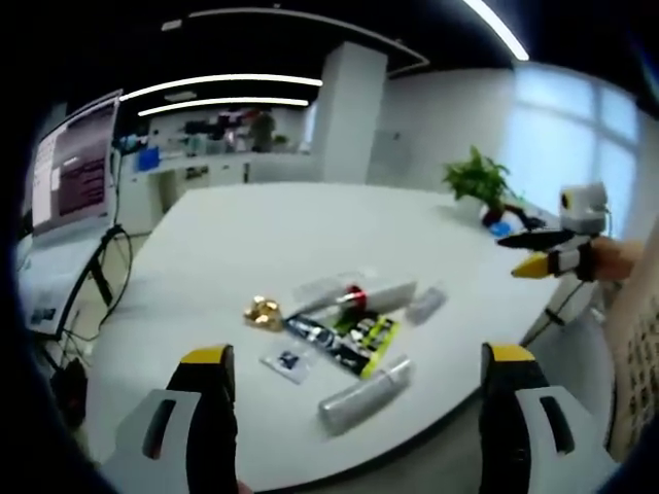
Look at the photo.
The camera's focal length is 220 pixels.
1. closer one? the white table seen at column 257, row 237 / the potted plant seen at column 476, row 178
white table
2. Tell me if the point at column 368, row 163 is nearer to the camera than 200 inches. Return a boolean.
True
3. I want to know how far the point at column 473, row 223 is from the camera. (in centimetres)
96.1
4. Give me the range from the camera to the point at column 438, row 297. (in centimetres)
36.4
